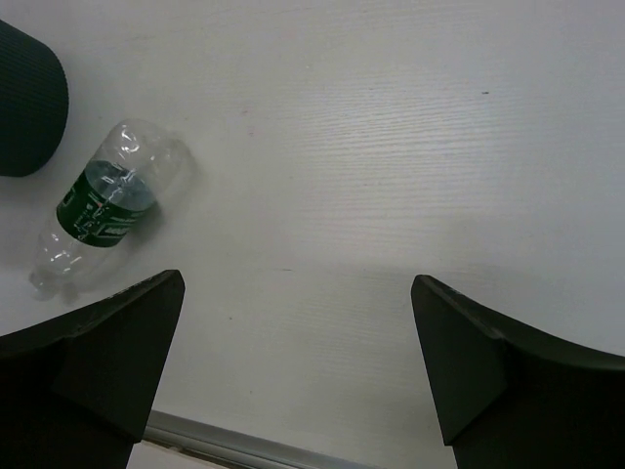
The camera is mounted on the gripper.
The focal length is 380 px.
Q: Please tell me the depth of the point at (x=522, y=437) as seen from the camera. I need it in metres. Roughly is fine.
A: ~0.07 metres.
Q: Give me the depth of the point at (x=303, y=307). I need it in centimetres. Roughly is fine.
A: ~33 centimetres.
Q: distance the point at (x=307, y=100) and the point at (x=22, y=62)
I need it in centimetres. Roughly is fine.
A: ~30 centimetres.
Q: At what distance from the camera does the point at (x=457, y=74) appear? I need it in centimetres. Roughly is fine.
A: ~29 centimetres.
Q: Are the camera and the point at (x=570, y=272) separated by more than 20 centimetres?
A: Yes.
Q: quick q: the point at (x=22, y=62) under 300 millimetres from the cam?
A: No.
